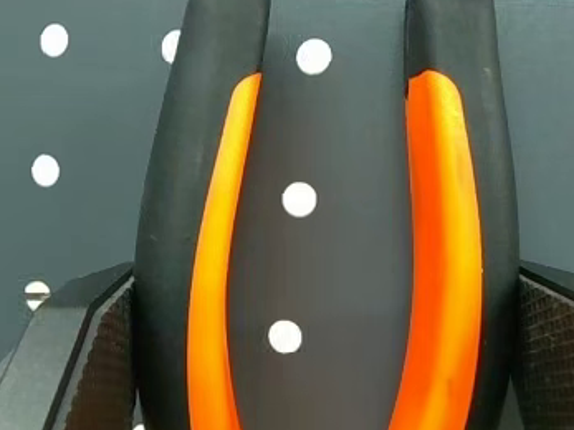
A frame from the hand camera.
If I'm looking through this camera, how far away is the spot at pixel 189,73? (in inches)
4 in.

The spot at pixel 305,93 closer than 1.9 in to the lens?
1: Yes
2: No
2

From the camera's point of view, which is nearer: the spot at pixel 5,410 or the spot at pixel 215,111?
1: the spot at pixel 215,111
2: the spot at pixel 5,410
2

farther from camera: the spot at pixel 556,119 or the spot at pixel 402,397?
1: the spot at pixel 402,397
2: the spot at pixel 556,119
2

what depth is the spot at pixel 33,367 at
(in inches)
3 in.

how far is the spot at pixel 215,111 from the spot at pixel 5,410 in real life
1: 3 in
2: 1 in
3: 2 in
3

